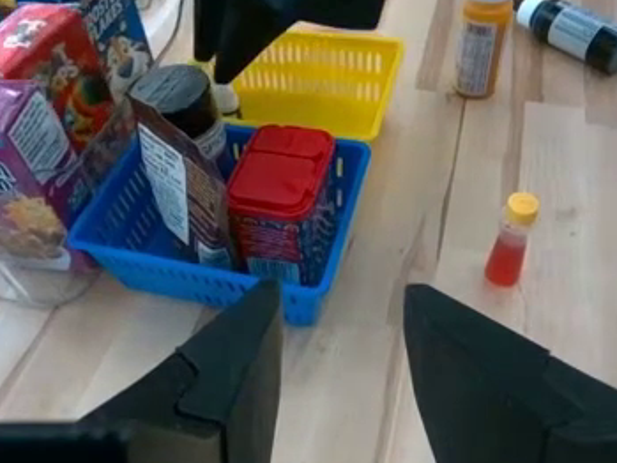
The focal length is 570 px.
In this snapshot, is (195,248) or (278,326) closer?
(278,326)

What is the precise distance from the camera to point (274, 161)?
302mm

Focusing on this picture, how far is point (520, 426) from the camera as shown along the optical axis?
6.5 cm

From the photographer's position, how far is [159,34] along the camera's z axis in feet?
1.79

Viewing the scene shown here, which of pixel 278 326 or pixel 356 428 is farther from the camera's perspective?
pixel 356 428

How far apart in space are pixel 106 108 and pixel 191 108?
0.12 metres

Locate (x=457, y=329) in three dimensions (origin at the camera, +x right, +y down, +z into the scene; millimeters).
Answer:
(22, 14, 85)

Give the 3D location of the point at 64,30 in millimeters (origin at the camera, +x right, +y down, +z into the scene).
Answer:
(-148, -122, 336)

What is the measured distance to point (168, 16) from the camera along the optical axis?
56.6 centimetres

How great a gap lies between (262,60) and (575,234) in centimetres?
25.9

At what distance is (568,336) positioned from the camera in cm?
32.0

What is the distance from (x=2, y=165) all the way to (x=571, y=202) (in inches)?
13.55

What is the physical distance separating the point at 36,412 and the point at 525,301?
28.3 cm

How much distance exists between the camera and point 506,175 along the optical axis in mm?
398

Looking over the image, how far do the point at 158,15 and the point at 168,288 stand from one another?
359 millimetres

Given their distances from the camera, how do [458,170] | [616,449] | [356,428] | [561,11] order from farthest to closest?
[561,11]
[458,170]
[356,428]
[616,449]

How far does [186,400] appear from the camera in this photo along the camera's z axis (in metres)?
0.06

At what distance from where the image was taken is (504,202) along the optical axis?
0.38 meters

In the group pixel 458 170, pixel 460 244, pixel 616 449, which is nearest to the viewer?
pixel 616 449

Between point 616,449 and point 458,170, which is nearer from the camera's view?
point 616,449

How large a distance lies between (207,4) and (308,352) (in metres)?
0.22

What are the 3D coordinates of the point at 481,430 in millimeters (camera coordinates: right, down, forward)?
(22, 25, 75)

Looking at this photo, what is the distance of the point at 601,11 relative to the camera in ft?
1.67
